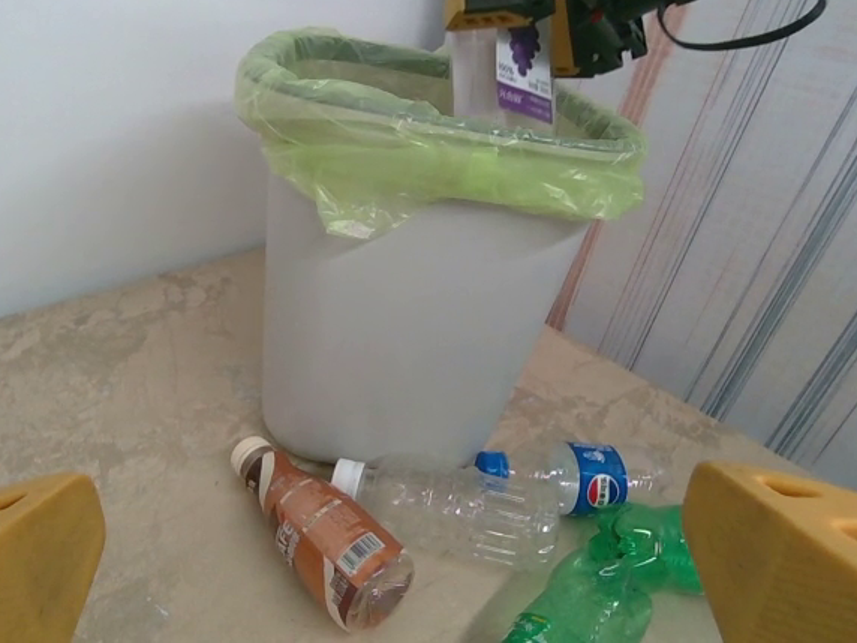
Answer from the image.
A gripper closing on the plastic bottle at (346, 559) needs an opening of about 5.5 centimeters.
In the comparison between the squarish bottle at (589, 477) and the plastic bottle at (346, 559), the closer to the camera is the plastic bottle.
